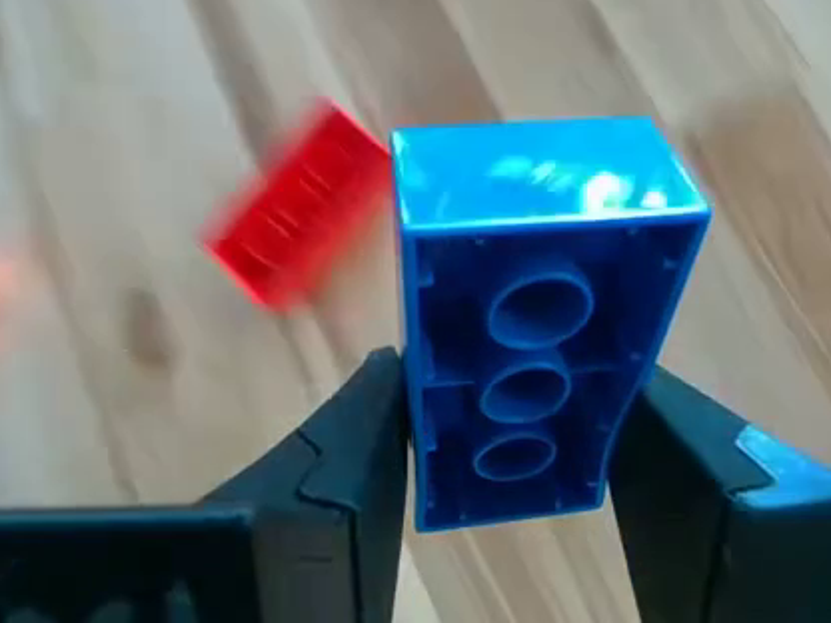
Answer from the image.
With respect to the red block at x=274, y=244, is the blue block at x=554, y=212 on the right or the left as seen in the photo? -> Right.
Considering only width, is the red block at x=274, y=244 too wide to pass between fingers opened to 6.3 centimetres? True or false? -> False.
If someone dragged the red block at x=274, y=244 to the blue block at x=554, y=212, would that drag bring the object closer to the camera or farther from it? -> Closer.
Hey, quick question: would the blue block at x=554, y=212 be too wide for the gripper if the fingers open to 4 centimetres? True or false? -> False.
